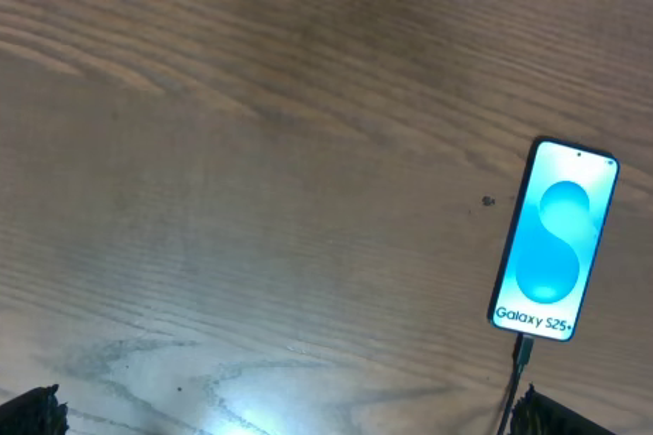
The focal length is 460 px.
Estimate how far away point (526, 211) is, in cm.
37.3
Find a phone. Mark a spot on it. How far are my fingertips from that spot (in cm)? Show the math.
Where the fingertips would meet: pixel (286, 417), depth ~ 9.5 cm
Phone: pixel (567, 184), depth ~ 37.3 cm
Forward = object depth - fingertip depth = 37.3 - 9.5 = 27.8 cm
Right of the fingertips ~ 22.7 cm
Down from the fingertips ~ -9.1 cm
Straight-line distance = sqrt(forward**2 + right**2 + down**2) = sqrt(27.8**2 + 22.7**2 + (-9.1)**2) = 37.0 cm
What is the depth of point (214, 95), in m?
0.35
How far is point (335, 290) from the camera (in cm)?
37.2
